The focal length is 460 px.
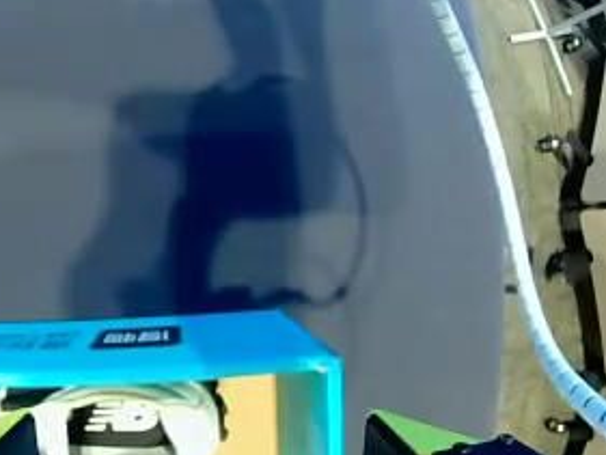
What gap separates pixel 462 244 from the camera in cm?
41.5

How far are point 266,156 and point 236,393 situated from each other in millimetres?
195

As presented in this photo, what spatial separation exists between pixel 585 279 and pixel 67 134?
5.617ft

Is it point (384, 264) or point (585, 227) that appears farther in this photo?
point (585, 227)

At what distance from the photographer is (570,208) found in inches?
56.44

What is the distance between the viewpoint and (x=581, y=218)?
1.35 m

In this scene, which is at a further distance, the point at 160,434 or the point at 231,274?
the point at 231,274

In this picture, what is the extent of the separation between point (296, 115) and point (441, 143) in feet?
0.46

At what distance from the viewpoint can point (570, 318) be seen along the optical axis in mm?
1492

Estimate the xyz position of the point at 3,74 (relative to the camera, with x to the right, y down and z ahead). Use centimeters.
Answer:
(-24.5, -13.5, 30.9)

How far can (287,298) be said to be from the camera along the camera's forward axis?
36.9 centimetres

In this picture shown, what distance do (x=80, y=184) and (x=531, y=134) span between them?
1.51m

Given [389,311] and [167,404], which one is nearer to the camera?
[167,404]

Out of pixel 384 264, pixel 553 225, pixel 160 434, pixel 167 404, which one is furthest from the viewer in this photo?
pixel 553 225

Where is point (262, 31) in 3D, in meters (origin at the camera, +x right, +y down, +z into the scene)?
(-0.029, -0.169, 0.368)

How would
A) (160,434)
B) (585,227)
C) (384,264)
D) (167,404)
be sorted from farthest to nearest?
(585,227) > (384,264) > (160,434) > (167,404)

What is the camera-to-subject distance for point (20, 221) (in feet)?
1.03

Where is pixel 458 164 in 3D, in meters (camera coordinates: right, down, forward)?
(0.150, -0.059, 0.415)

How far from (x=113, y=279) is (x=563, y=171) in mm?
1618

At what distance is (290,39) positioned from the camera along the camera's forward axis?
1.227 feet

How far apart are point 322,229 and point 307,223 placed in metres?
0.01

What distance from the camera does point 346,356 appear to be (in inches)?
15.10

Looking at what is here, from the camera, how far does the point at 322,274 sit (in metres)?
0.38
